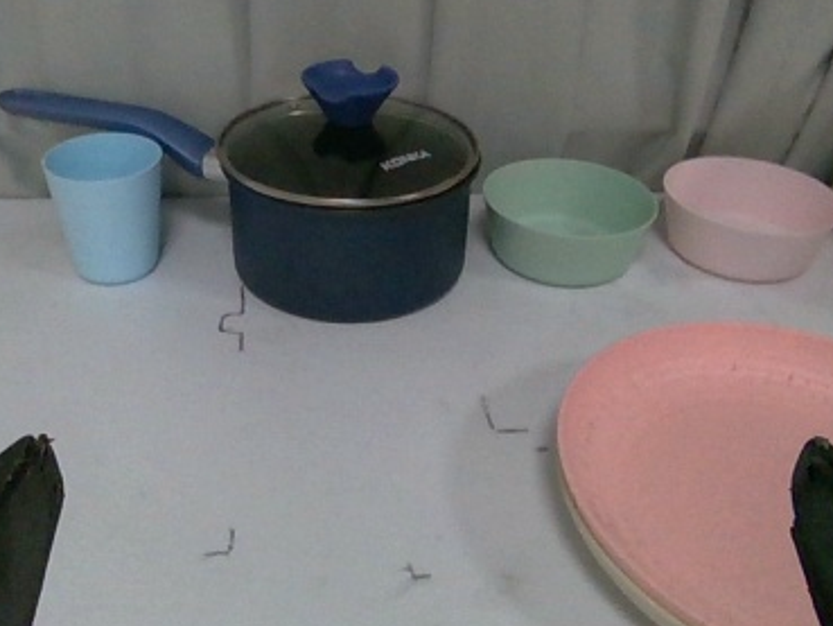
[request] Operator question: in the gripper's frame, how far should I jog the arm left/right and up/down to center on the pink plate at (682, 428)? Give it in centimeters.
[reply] right by 17.7, down by 24.1
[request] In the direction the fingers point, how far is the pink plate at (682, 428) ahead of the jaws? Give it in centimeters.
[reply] 28.1
